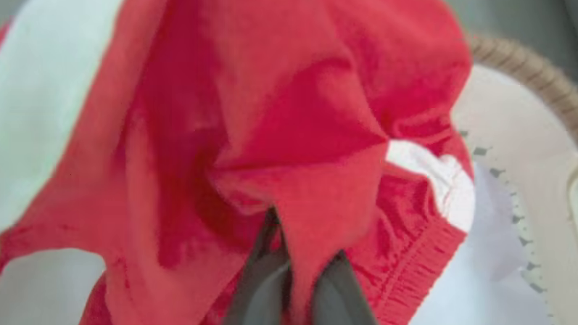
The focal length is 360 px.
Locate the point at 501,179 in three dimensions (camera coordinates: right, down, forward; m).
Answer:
(0.106, 0.009, 0.175)

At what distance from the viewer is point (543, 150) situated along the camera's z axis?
0.155 metres

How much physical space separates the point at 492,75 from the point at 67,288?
0.226 metres

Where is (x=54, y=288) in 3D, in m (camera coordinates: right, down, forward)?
(-0.120, 0.065, 0.178)

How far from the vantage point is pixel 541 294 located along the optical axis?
168mm

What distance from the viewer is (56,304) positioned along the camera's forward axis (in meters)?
0.177

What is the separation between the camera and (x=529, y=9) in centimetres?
34.9

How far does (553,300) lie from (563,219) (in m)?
0.042

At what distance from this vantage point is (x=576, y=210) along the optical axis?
150 mm

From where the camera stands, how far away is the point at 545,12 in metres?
0.352

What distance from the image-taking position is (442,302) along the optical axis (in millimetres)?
195

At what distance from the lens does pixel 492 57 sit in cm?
14.6

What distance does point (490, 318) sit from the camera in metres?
0.193

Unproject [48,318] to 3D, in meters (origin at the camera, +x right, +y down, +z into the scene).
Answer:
(-0.123, 0.080, 0.175)
